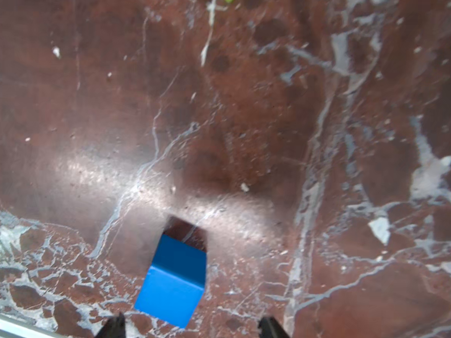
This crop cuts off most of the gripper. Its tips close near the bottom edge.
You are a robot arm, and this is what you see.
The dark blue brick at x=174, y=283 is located 35 mm from the end effector's fingertips.
